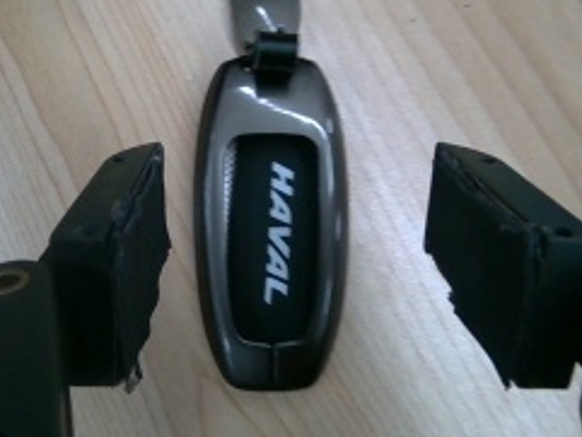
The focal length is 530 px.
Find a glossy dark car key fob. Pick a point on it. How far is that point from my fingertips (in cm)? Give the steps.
Where the fingertips would meet: at (294, 182), depth ≈ 11.2 cm
Glossy dark car key fob: at (269, 146), depth ≈ 14.2 cm
Ahead = object depth - fingertip depth = 14.2 - 11.2 = 3.0 cm
Right of the fingertips ≈ -0.4 cm
Down from the fingertips ≈ -0.8 cm
Total distance = √(ahead² + right² + down²) = √(3.0² + (-0.4)² + (-0.8)²) = 3.1 cm
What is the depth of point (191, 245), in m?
0.153
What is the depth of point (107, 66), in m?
0.162
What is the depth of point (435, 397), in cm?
14.6
